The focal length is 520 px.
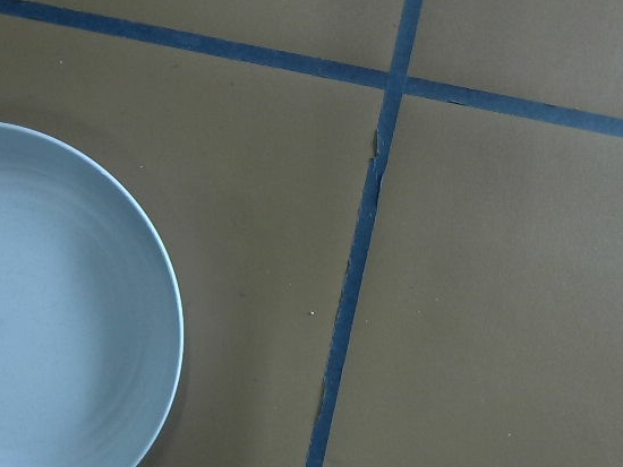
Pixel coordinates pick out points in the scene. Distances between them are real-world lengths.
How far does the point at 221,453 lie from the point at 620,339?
24.5 centimetres

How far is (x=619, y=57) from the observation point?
300 millimetres

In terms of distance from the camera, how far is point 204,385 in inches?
12.17

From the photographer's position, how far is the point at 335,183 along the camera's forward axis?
0.304 m

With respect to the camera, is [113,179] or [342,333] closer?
[113,179]

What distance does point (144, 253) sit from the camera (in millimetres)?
293

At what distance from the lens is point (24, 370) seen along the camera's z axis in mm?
304

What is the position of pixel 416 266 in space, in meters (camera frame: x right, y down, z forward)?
(0.061, 0.019, 0.305)

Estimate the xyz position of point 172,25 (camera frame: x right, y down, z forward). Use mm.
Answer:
(-79, -119, 303)

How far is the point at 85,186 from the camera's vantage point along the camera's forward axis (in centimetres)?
29.1

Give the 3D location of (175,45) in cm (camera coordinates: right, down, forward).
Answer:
(-7.8, -10.8, 30.2)

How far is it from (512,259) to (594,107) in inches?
3.86

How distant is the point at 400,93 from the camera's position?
302 mm

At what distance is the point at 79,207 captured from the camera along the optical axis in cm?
29.6

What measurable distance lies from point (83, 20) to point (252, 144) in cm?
12.0

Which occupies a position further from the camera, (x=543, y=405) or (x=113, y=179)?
(x=543, y=405)

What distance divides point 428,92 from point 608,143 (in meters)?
0.107

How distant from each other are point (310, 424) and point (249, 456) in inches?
1.63

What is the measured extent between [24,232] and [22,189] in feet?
0.081

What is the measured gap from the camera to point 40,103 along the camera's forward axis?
0.305 m
